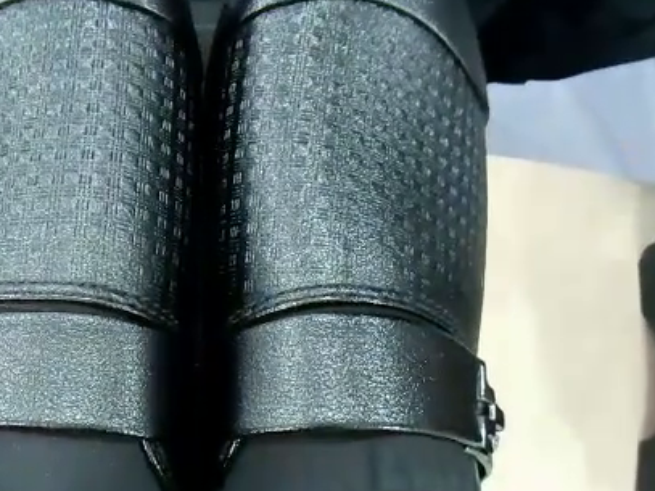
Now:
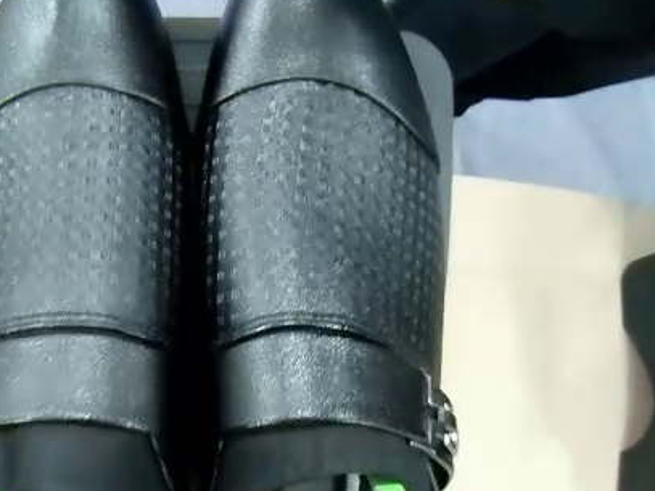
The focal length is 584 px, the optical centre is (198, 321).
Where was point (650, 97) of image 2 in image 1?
[652, 80]
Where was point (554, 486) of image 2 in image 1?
[572, 478]
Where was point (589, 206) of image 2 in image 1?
[606, 188]
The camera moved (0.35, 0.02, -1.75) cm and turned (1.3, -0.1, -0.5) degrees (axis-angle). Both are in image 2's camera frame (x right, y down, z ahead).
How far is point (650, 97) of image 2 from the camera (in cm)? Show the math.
Match in image 1: (652, 80)
Lens distortion: too large to triangulate
Depth ≈ 110.4 cm
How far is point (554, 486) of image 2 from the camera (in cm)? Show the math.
Match in image 1: (572, 478)
Lens distortion: too large to triangulate
Depth ≈ 31.4 cm
